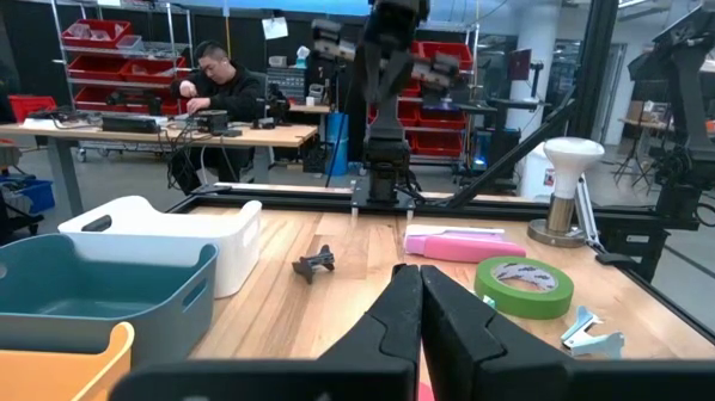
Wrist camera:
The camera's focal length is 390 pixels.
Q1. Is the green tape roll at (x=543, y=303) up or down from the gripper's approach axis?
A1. down

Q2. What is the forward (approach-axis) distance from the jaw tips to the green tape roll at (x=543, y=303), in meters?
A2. 0.287 meters

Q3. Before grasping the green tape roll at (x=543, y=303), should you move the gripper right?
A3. yes

